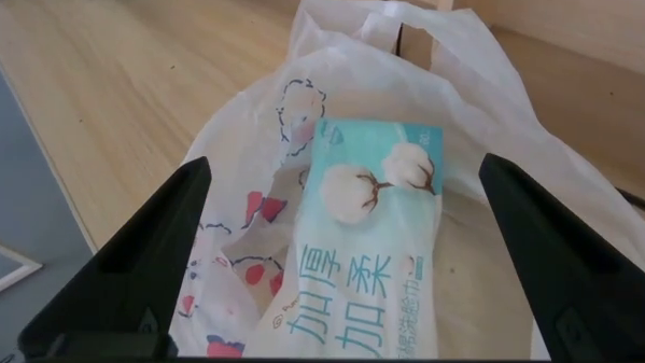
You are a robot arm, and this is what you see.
- i need the depth for the point at (212, 55)
(in inches) Answer in a sentence.
- The distance between the lens and the point at (212, 55) is 20.2 inches.
- So how far away from us is the point at (14, 319) in this picture in inches? Answer in a sentence.
- The camera is separated from the point at (14, 319) by 52.0 inches.
- the depth at the pack located at (372, 236) in inches? Answer in a sentence.
- The picture puts the pack located at (372, 236) at a depth of 8.6 inches.
- If I'm looking through this camera, how far away is the point at (214, 44) in inches? Answer in a sentence.
- Looking through the camera, the point at (214, 44) is about 20.9 inches away.
- Tell me the distance from the viewpoint to the point at (194, 213). (in inches) Answer in a sentence.
- In this image, the depth of the point at (194, 213) is roughly 4.1 inches.
- Could you estimate how far the point at (153, 137) is from the camera in inches? Answer in a sentence.
- Relative to the camera, the point at (153, 137) sits at a depth of 16.5 inches.
- distance from camera to the point at (307, 339) in inches? Answer in a sentence.
- By my estimate, the point at (307, 339) is 7.4 inches from the camera.
- What's the depth to the point at (436, 259) in inches? Answer in a sentence.
- The camera's distance to the point at (436, 259) comes out to 11.0 inches.
